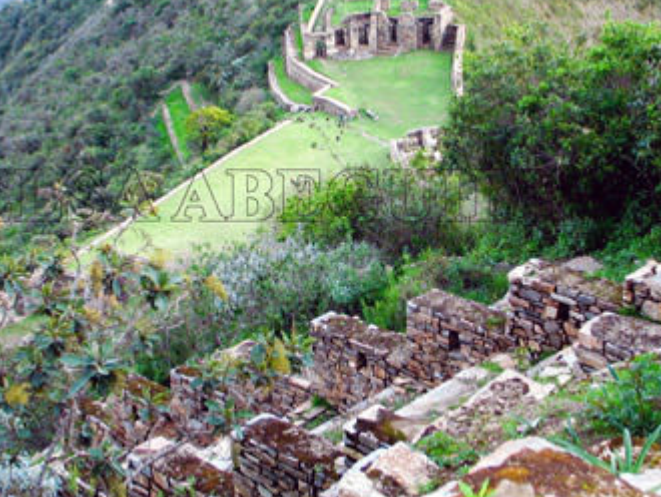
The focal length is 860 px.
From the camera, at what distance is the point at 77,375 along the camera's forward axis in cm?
508

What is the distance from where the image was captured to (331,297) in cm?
1029

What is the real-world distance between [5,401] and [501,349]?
4.21 m

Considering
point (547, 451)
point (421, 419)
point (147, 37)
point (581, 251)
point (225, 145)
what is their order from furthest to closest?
point (147, 37) > point (225, 145) > point (581, 251) > point (421, 419) > point (547, 451)

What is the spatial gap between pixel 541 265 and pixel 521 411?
104 inches

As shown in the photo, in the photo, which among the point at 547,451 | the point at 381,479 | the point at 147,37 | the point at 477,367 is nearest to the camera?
the point at 547,451

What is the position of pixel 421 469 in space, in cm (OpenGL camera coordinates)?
(45, -108, -436)

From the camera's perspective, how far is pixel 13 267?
543 cm

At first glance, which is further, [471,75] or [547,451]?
[471,75]

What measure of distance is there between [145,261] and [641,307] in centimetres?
375

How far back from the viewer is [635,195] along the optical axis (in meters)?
9.74

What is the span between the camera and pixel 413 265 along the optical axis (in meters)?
10.3

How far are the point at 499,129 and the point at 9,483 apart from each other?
6.71 metres

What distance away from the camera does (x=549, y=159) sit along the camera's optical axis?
9.92 m

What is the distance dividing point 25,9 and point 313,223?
4721 centimetres

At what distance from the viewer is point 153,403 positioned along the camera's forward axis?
620 centimetres

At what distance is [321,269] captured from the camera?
10.8 m

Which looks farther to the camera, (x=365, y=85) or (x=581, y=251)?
(x=365, y=85)

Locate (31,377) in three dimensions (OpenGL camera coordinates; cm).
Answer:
(-162, -69, -478)

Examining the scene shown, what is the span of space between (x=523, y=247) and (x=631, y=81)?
7.56ft

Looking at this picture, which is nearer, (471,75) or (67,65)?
(471,75)

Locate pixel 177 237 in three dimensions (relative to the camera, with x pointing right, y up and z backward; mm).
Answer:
(-2679, 205, -15187)

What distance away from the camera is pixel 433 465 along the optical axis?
4.43 meters
